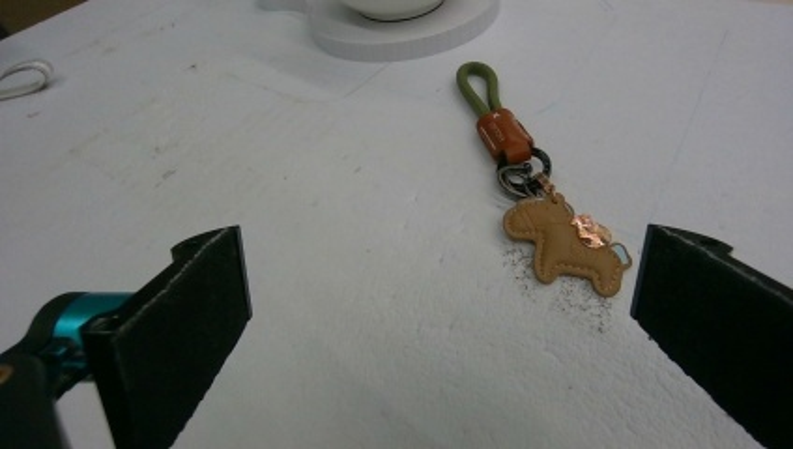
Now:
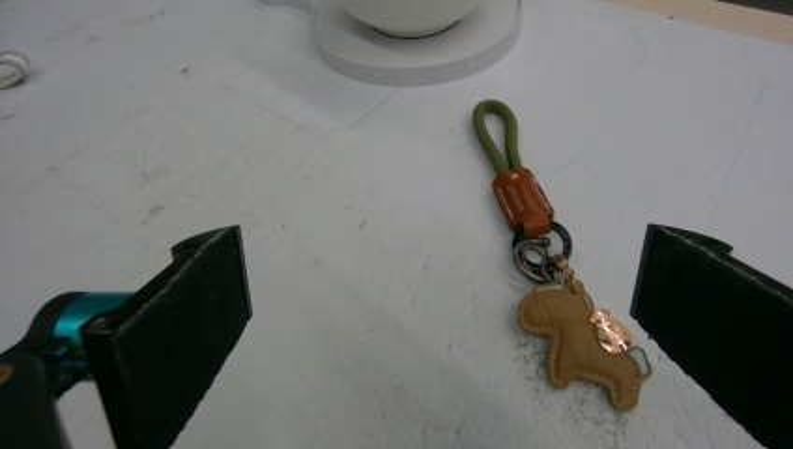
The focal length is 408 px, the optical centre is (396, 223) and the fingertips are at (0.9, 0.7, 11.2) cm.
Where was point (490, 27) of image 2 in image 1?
[472, 4]
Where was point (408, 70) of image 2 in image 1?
[396, 44]
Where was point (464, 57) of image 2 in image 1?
[448, 29]
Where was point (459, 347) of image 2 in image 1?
[450, 258]
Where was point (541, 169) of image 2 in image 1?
[522, 113]
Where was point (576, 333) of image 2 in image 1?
[559, 235]
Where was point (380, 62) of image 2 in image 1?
[371, 40]
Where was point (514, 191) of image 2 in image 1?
[495, 126]
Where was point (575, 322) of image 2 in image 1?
[557, 225]
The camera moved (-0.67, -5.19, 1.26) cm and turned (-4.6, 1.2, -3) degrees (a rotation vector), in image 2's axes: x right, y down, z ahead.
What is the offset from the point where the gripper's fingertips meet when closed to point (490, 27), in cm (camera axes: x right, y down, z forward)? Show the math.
Match in image 1: (472, 4)
Lens distortion: small
With the camera's turn undone = (472, 4) rotated by (4.6, -1.2, 3) degrees = (479, -35)
Disparity in y = -35 - 27 = -62 px
Pixels from centre = -35 - 223 = -258 px
Depth = (focal length * move down - pixels from centre * move ahead) / disparity = (408 * (-5.19) - (-258) * 1.26) / (-62) = (-2117.52 - (-325.08)) / (-62) = -1792.44 / (-62) = 28.9 cm
Right of the camera ≈ 6.8 cm
Down from the camera ≈ -14.1 cm
From the fingertips = (right, down, depth) - fingertips = (6.8, -14.1, 28.9) - (0.9, 0.7, 11.2) = (5.9, -14.8, 17.7) cm
Would closing now pinch that exact spot? no
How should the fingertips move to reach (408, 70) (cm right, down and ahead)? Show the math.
Match in image 1: (396, 44)
Lens distortion: small
With the camera's turn undone = (396, 44) rotated by (4.6, -1.2, 3) degrees = (398, 3)
Disparity in y = 3 - 70 = -67 px
Pixels from centre = 3 - 223 = -220 px
Depth = (focal length * move down - pixels from centre * move ahead) / disparity = (408 * (-5.19) - (-220) * 1.26) / (-67) = (-2117.52 - (-277.2)) / (-67) = -1840.32 / (-67) = 27.5 cm
Right of the camera = (x - centre x) * depth / focal length = (408 - 396) * 27.5 / 408 = 0.8 cm
Down from the camera = (y - centre y) * depth / focal length = (70 - 223) * 27.5 / 408 = -10.3 cm
From the fingertips = (right, down, depth) - fingertips = (0.8, -10.3, 27.5) - (0.9, 0.7, 11.2) = (-0.1, -11.0, 16.3) cm
Would closing now pinch that exact spot? no
